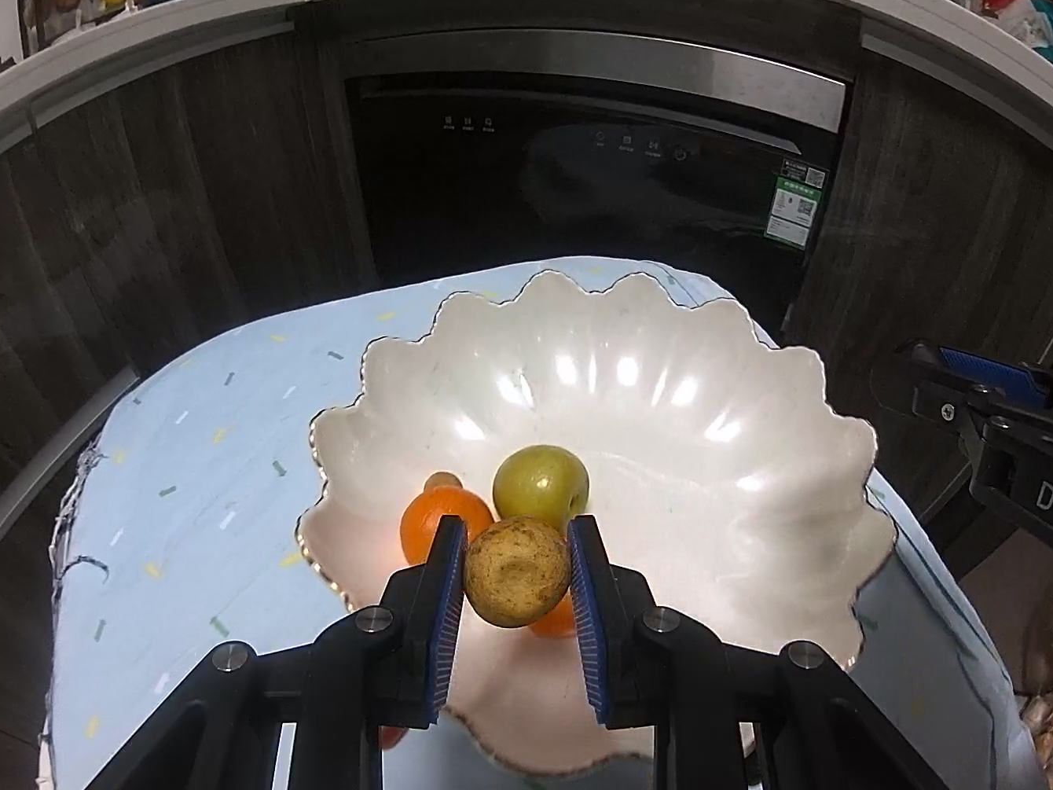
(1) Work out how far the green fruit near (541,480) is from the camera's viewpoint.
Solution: 21.6 centimetres
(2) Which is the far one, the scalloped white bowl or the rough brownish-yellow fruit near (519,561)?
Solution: the scalloped white bowl
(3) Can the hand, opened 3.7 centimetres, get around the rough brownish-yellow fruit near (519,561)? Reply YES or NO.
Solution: YES
